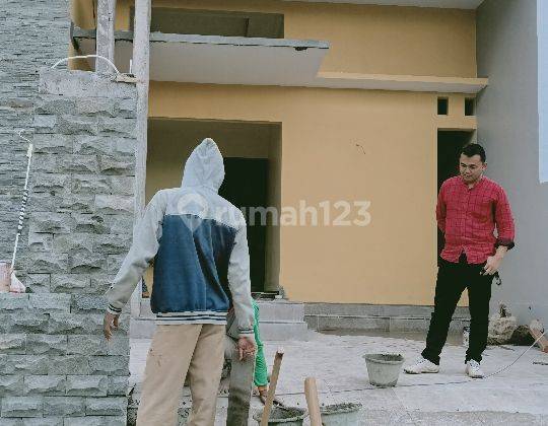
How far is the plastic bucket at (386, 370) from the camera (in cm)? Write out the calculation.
Edge pixels: (364, 359), (404, 360)
Real size ≈ 30.0 cm
Size in the image = √((404 − 364)² + (360 − 359)²) = 40 px
Focal length ≈ 600 px
Depth = focal length × real size / size in the image = 600 × 30.0 / 40 = 450.0 cm
